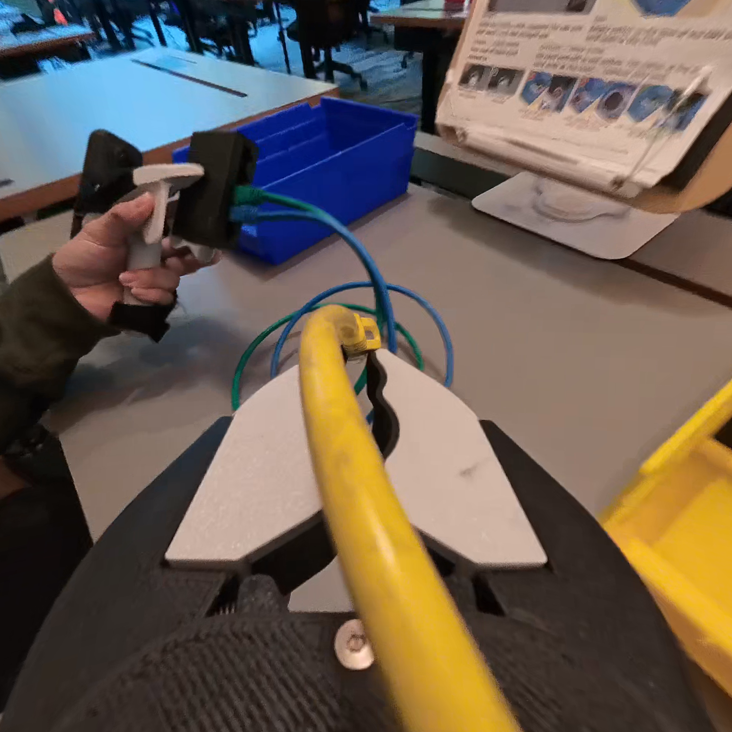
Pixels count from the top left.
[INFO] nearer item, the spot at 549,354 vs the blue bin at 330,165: the spot at 549,354
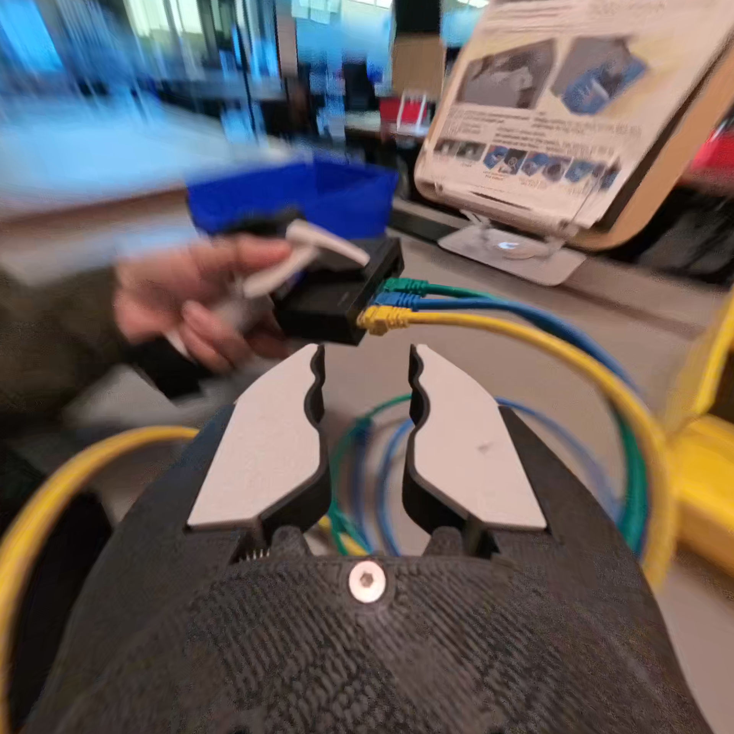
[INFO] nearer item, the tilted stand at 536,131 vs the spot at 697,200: the tilted stand at 536,131
